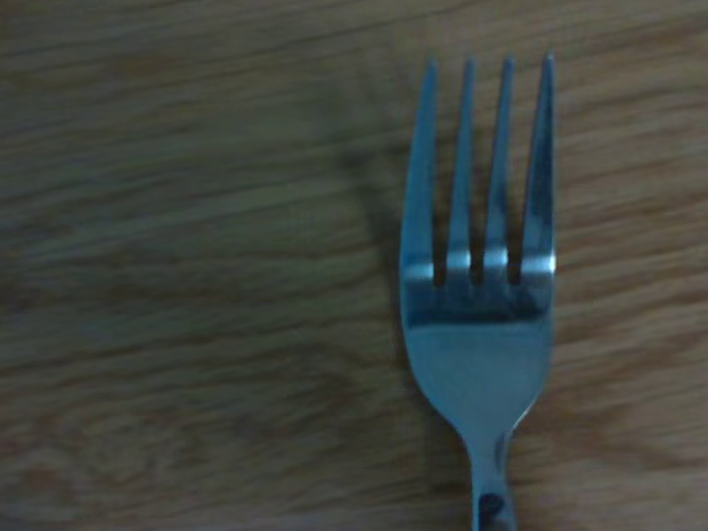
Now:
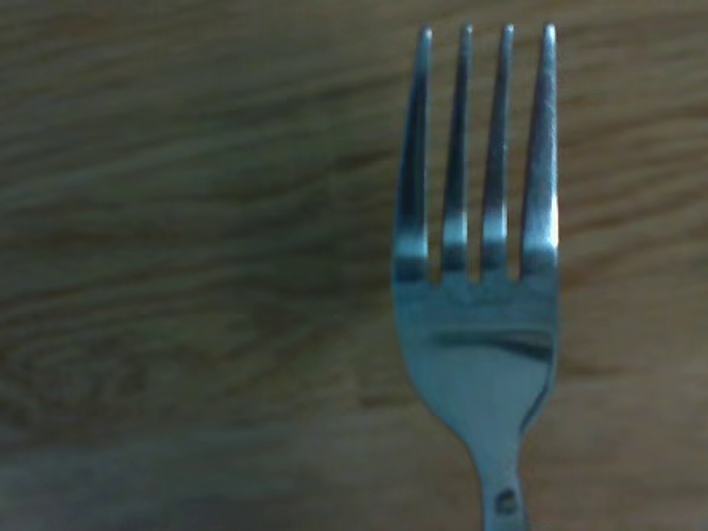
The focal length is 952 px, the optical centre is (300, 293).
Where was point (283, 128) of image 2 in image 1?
[358, 188]
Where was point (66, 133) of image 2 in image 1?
[130, 184]
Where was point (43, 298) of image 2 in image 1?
[99, 357]
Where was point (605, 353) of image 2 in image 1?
[689, 437]
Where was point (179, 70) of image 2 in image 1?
[252, 124]
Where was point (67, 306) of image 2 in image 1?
[124, 366]
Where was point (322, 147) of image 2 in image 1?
[399, 209]
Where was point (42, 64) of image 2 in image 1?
[108, 111]
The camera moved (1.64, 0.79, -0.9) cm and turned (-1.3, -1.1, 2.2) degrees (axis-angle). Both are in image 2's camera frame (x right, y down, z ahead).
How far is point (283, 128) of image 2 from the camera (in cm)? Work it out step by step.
Match in image 1: (358, 188)
Lens distortion: small
With the camera's turn undone = (358, 188) rotated by (1.3, 1.1, -2.2) degrees = (372, 163)
Shift in x = 372 − 283 = 89 px
Pixels from centre = 372 − 300 = 72 px
Depth = (focal length × move right − pixels from centre × move ahead) ÷ shift = (952 × 1.64 − 72 × (-0.9)) ÷ 89 = (1561.28 − (-64.8)) ÷ 89 = 1626.08 ÷ 89 = 18.3 cm
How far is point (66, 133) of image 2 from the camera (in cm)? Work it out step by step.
Match in image 1: (130, 184)
Lens distortion: small
With the camera's turn undone = (130, 184) rotated by (1.3, 1.1, -2.2) degrees = (144, 169)
Shift in x = 144 − 66 = 78 px
Pixels from centre = 144 − 300 = -156 px
Depth = (focal length × move right − pixels from centre × move ahead) ÷ shift = (952 × 1.64 − (-156) × (-0.9)) ÷ 78 = (1561.28 − 140.4) ÷ 78 = 1420.88 ÷ 78 = 18.2 cm
